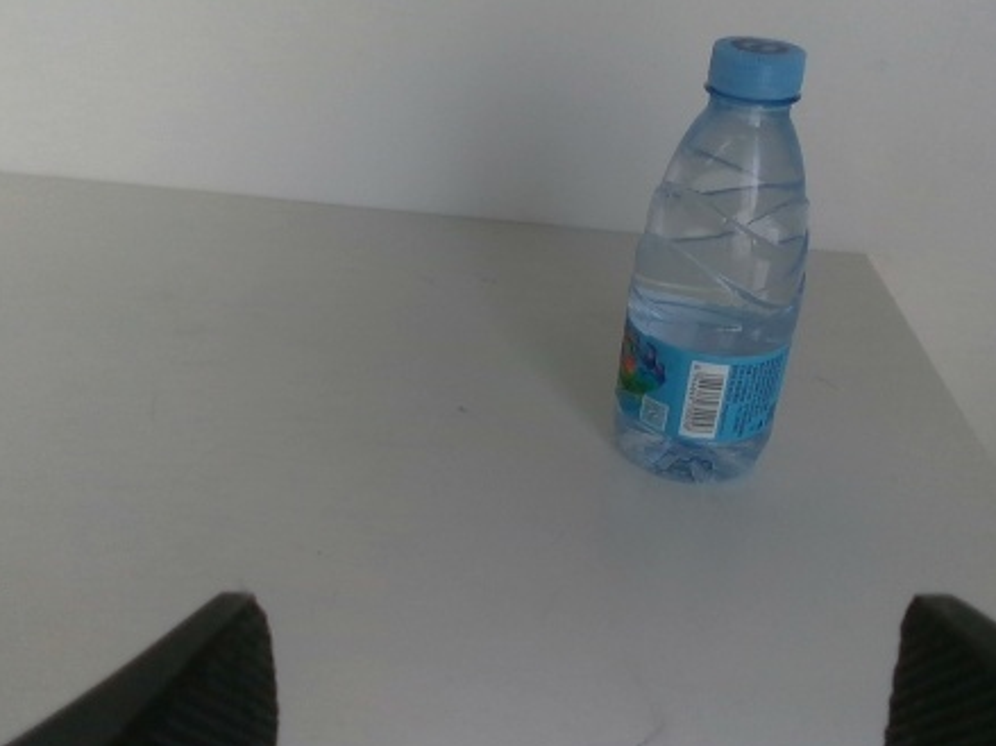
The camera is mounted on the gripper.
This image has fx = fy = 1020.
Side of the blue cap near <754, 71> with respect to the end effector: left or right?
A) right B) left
A
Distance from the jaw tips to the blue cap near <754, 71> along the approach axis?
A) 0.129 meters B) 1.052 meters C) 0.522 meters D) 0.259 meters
D
